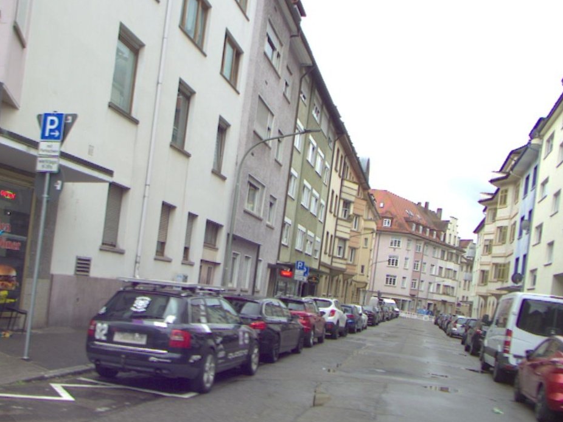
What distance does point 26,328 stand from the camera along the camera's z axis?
11.2 meters

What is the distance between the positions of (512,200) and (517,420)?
49.4 meters

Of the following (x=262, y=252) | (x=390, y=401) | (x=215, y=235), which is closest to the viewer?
(x=390, y=401)

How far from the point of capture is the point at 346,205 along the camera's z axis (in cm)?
5417

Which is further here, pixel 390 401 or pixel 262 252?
pixel 262 252

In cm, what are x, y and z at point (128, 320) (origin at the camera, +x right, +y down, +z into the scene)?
(-216, 148, 819)

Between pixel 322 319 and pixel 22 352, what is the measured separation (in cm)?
1297

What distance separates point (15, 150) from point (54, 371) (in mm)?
3424

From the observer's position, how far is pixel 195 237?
20424 millimetres

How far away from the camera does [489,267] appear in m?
68.0

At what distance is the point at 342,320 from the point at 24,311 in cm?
1728

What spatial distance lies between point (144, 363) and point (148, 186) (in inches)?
351

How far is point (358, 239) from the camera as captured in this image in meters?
62.7

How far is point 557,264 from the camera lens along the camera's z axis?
113 feet

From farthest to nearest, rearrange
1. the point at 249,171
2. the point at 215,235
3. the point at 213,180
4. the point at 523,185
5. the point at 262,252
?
the point at 523,185, the point at 262,252, the point at 249,171, the point at 215,235, the point at 213,180

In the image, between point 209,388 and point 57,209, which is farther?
point 57,209

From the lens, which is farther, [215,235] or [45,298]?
[215,235]

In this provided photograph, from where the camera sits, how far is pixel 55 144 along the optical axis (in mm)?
8892

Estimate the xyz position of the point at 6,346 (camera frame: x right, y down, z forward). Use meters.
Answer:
(-4.44, 2.10, 9.05)

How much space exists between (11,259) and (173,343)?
4678 mm

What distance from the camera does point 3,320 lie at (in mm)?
10636

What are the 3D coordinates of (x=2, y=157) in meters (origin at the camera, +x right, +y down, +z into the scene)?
(-4.80, -0.92, 9.91)

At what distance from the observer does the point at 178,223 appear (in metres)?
18.7
